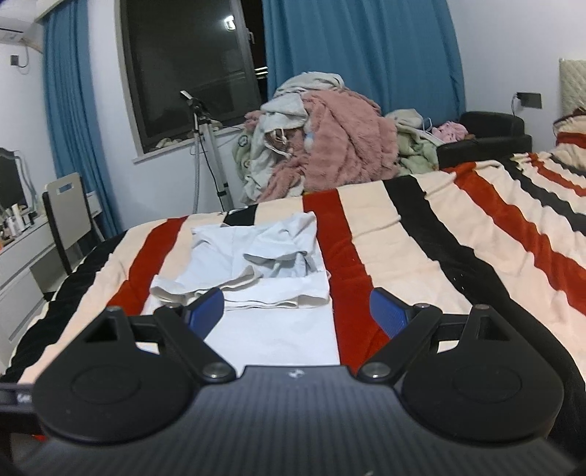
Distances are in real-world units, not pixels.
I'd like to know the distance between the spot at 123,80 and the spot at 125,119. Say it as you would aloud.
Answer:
thirty-two centimetres
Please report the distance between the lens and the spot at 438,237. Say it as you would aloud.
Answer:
forty-four centimetres
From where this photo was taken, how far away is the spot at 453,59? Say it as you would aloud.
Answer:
one hundred forty-seven centimetres
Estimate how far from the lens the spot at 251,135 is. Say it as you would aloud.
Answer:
one hundred forty centimetres
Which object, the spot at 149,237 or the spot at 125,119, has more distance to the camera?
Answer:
the spot at 125,119
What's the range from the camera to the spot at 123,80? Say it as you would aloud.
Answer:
one hundred fifty-two centimetres
